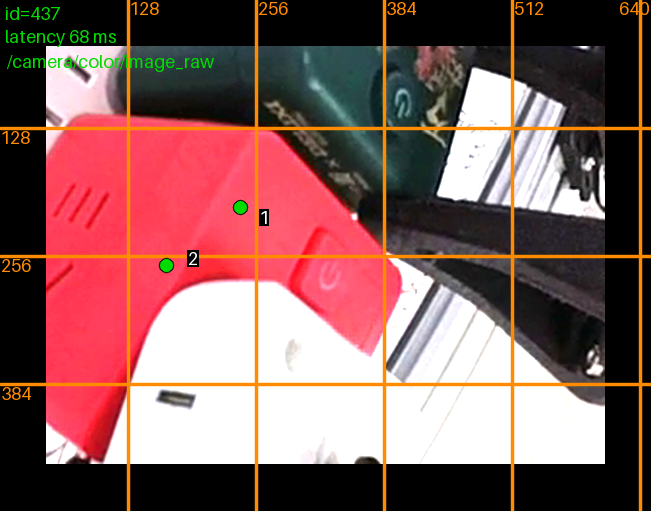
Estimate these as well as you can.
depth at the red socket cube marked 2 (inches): 4
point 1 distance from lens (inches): 4
